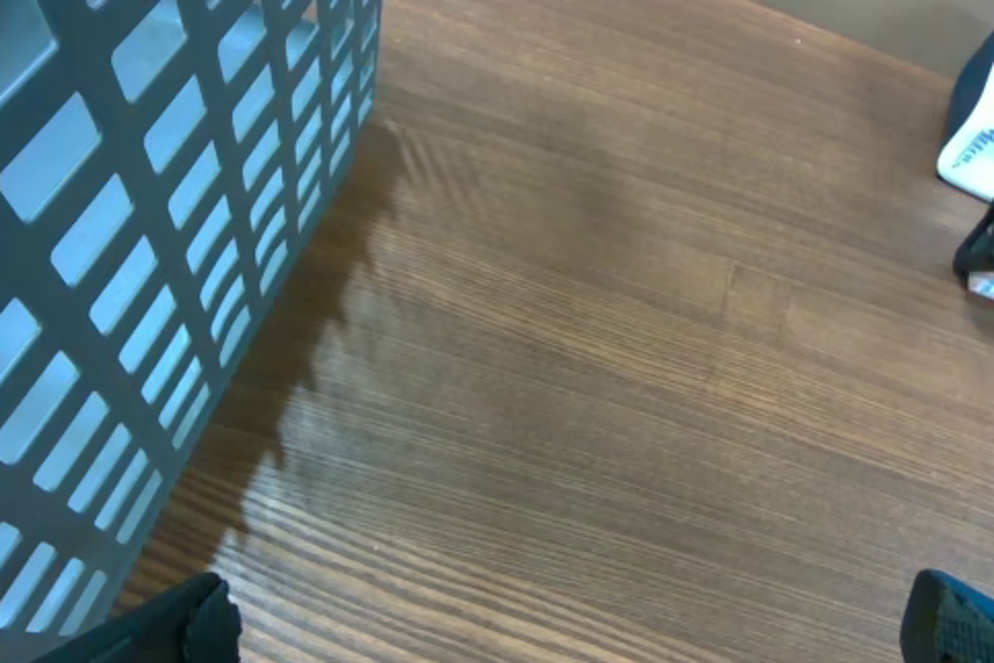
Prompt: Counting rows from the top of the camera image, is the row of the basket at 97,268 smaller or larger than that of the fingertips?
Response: The row number is smaller for the basket at 97,268.

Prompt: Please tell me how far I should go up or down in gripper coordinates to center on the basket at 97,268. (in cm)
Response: It's 2.6 cm up in the gripper's frame.

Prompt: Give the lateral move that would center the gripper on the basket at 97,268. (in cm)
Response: Roughly 10.9 cm left for the basket at 97,268.

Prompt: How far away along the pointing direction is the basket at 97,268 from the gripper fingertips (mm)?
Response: Approximately 77 mm.

